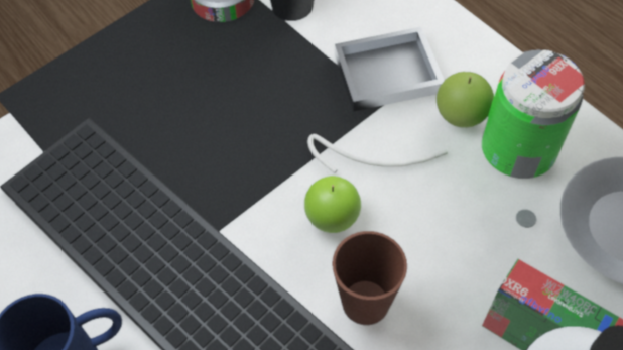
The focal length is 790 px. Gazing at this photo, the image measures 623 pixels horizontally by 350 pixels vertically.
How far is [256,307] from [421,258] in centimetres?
18.5

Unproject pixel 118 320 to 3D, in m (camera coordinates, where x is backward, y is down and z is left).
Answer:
(-0.748, 0.139, 0.185)

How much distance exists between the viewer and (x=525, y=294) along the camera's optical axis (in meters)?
0.717

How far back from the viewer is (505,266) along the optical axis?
2.733 feet

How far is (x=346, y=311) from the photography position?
0.789 m

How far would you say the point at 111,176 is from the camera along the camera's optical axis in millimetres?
879

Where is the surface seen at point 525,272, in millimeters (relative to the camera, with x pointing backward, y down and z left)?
(-728, 90, -197)

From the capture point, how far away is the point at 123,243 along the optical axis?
0.834 metres

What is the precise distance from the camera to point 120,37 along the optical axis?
1010mm

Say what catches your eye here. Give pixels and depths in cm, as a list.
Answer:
- tray (387, 69): 97.1 cm
- cup (368, 274): 81.1 cm

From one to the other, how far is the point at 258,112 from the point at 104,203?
21.3cm

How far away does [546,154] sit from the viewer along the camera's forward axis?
0.846 m

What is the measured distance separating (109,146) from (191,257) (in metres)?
0.177

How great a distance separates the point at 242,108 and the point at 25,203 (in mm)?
272

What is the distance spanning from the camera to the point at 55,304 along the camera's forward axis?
728 mm
